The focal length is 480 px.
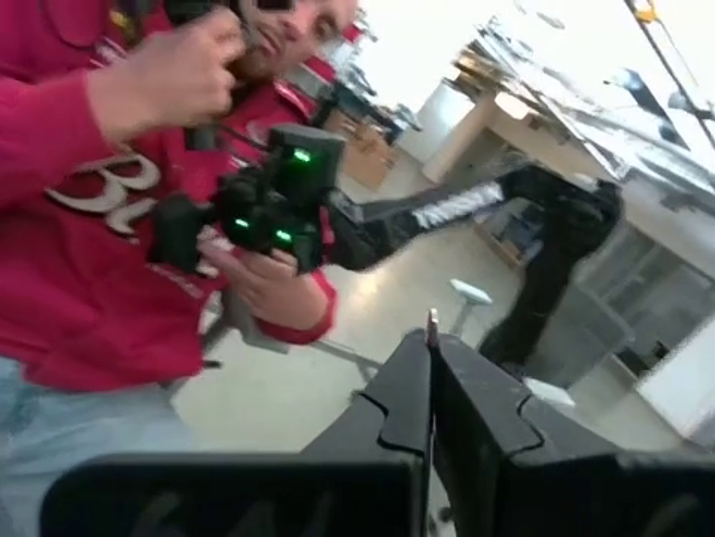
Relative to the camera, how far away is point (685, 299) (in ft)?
15.714

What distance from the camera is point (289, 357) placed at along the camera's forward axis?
2253mm

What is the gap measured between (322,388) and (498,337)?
1.732 m

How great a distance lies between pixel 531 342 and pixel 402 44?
5.692 m

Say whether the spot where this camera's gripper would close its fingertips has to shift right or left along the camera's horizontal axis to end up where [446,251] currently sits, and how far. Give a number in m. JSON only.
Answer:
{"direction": "right", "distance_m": 1.009}

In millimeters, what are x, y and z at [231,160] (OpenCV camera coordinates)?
(-166, -143, 646)

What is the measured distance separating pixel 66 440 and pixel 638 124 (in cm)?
500.5

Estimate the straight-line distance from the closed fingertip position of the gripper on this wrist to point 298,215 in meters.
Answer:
0.392

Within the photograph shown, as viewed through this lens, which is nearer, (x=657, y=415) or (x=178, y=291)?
(x=178, y=291)

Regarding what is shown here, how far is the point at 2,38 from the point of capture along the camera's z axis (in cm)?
49.7

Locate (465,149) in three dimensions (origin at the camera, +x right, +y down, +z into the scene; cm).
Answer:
(138.0, -150.8, 608.8)

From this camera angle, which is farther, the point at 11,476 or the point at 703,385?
the point at 703,385

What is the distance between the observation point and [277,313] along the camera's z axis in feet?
1.917

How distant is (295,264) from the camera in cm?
50.9

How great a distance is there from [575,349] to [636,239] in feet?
12.337

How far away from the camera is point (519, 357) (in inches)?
22.34

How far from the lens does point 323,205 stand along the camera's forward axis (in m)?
0.487

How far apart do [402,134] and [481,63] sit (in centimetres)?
126.4

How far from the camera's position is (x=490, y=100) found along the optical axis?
5.833m

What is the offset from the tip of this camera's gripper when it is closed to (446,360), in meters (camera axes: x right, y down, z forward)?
(0.001, -0.002, -0.020)

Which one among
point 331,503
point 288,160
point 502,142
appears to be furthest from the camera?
point 502,142

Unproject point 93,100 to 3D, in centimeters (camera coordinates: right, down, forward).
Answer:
(-23.7, -15.1, 44.1)

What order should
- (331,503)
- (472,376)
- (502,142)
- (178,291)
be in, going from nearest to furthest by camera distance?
(331,503)
(472,376)
(178,291)
(502,142)

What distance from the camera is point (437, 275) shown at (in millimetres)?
4913

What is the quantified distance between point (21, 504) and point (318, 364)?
182.5 cm

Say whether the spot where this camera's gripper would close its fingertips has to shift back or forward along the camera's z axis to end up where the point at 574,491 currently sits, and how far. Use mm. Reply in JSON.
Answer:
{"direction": "back", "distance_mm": 67}

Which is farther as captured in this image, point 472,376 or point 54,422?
point 54,422
